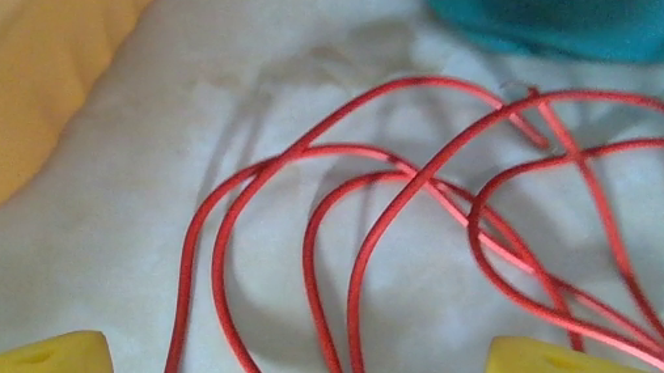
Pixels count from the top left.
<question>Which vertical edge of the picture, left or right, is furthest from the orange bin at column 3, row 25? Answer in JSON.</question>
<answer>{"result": "right"}</answer>
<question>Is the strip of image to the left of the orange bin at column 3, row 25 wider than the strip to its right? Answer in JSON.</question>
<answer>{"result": "no"}</answer>
